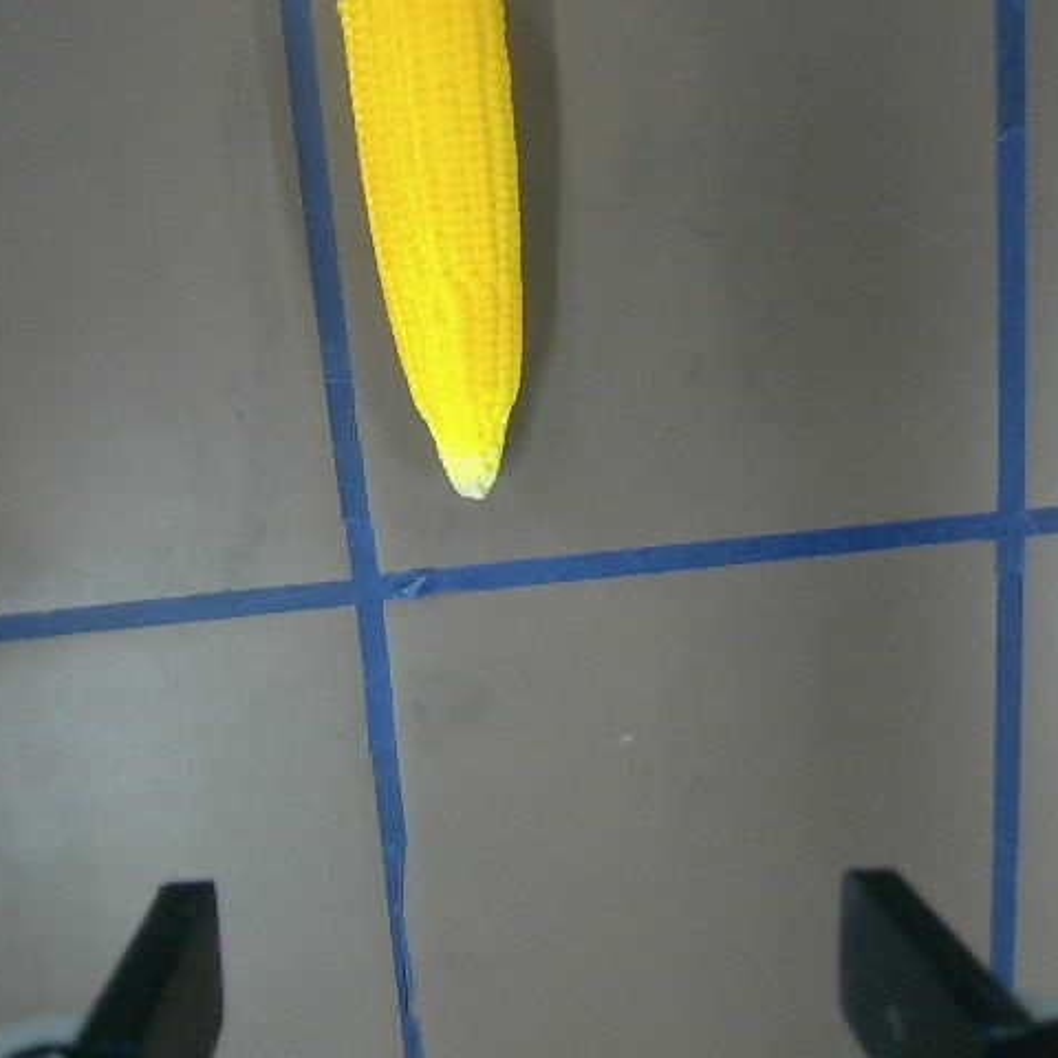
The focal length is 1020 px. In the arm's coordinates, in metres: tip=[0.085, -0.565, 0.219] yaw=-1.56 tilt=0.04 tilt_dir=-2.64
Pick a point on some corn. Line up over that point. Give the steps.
Corn: pixel (430, 76)
Spot straight below the gripper: (474, 609)
Offset right in the picture: about -0.012 m
Offset up in the picture: about 0.170 m
Picture right, in the arm's axes = (cos(yaw), sin(yaw)) = (cos(-1.56), sin(-1.56)) = (0.011, -1.000)
Picture up, in the arm's axes = (-sin(yaw), cos(yaw)) = (1.000, 0.011)
Move = offset right * picture right + offset up * picture up = -0.012 * (0.011, -1.000) + 0.170 * (1.000, 0.011) = (0.170, 0.014) m
Goal = tip + move = (0.085, -0.565) + (0.170, 0.014) = (0.255, -0.551) m
Distance to move = sqrt(0.170^2 + 0.014^2) = 0.171 m
Lined up already (within 0.02 m)? 0.171 >= 0.02, so no
